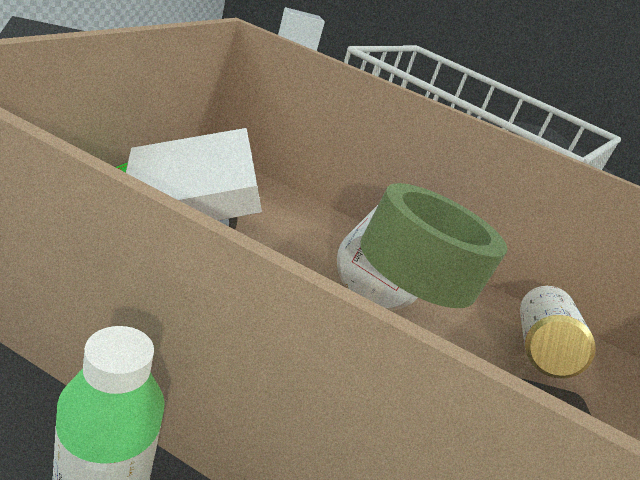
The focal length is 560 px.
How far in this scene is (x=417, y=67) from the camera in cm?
316.0

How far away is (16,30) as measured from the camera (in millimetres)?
903

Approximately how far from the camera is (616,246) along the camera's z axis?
57.3 cm

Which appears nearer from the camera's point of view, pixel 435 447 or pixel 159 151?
pixel 435 447

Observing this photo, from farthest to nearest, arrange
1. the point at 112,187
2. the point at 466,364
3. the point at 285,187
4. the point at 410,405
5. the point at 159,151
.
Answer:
1. the point at 285,187
2. the point at 159,151
3. the point at 112,187
4. the point at 410,405
5. the point at 466,364

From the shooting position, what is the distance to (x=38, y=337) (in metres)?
0.37

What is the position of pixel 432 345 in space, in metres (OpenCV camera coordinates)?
(0.049, 0.046, 0.247)

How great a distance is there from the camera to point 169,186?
17.13 inches

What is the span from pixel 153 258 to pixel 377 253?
0.586 ft

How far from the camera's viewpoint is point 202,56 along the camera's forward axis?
2.026ft

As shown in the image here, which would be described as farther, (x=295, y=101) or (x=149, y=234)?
(x=295, y=101)

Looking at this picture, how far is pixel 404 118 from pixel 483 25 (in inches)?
101.81

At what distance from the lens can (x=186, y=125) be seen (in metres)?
0.65

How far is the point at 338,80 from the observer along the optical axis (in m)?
0.63

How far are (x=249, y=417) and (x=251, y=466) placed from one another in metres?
0.04

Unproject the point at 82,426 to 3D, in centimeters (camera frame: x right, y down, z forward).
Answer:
(-10.8, 8.5, 25.4)

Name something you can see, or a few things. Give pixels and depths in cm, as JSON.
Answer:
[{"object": "box", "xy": [202, 172], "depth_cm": 44.8}]

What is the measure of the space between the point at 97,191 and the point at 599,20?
9.391 ft
